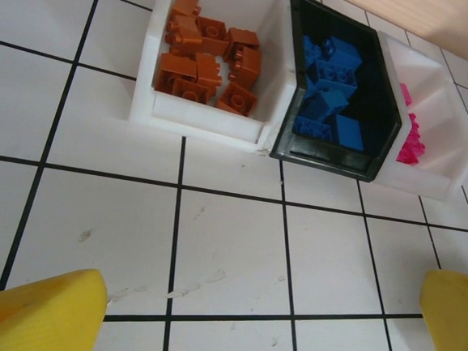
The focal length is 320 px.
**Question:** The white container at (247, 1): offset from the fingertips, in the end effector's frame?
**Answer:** 1.4 cm left, 8.1 cm up and 31.0 cm forward.

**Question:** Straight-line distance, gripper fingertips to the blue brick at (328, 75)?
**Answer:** About 31.2 cm.

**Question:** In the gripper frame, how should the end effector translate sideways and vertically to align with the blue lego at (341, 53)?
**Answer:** 9.1 cm right and 2.9 cm up.

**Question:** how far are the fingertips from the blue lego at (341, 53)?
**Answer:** About 32.5 cm.

